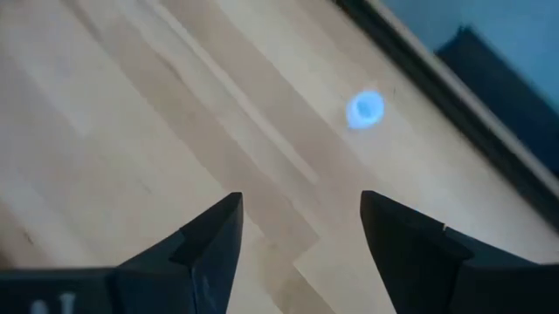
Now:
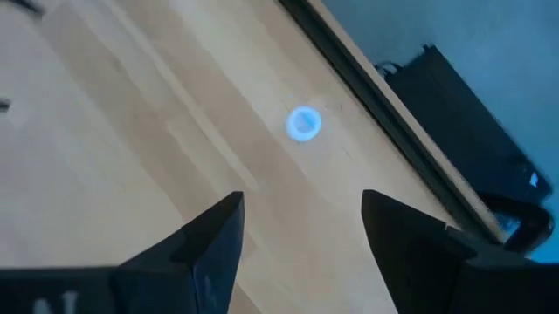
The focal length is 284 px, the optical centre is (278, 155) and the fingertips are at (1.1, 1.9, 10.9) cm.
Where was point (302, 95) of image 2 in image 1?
[357, 84]
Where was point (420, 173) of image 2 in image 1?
[490, 156]
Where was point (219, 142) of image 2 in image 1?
[275, 136]
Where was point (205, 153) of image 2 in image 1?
[262, 147]
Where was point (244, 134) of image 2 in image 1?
[300, 127]
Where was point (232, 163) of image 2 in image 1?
[289, 155]
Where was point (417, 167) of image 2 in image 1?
[485, 149]
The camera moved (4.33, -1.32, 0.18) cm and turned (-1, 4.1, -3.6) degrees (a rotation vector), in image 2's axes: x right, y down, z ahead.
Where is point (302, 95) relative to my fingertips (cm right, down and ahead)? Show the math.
Match in image 1: (357, 84)
Lens distortion: small
Without the rotation = (357, 84) rotated by (1, -4.1, 3.6) degrees = (340, 84)
Disparity in x = 340 - 302 = 38 px
Pixels from centre = 340 - 278 = 62 px
Depth = (focal length * move right - pixels from centre * move ahead) / disparity = (284 * 4.33 - 62 * 0.18) / 38 = (1229.72 - 11.16) / 38 = 1218.56 / 38 = 32.1 cm
Right of the camera = (x - centre x) * depth / focal length = (302 - 278) * 32.1 / 284 = 2.7 cm
Down from the camera = (y - centre y) * depth / focal length = (95 - 155) * 32.1 / 284 = -6.8 cm
Offset = (right, down, depth) - fingertips = (2.7, -6.8, 32.1) - (1.1, 1.9, 10.9) = (1.6, -8.7, 21.2) cm
Would closing now pinch that exact spot? no
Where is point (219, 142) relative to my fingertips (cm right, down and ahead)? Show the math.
Match in image 1: (275, 136)
Lens distortion: small
Without the rotation = (275, 136) rotated by (1, -4.1, 3.6) degrees = (256, 130)
Disparity in x = 256 - 219 = 37 px
Pixels from centre = 256 - 278 = -22 px
Depth = (focal length * move right - pixels from centre * move ahead) / disparity = (284 * 4.33 - (-22) * 0.18) / 37 = (1229.72 - (-3.96)) / 37 = 1233.68 / 37 = 33.3 cm
Right of the camera = (x - centre x) * depth / focal length = (219 - 278) * 33.3 / 284 = -6.9 cm
Down from the camera = (y - centre y) * depth / focal length = (142 - 155) * 33.3 / 284 = -1.5 cm
Offset = (right, down, depth) - fingertips = (-6.9, -1.5, 33.3) - (1.1, 1.9, 10.9) = (-8.0, -3.4, 22.4) cm
Would closing now pinch that exact spot? no
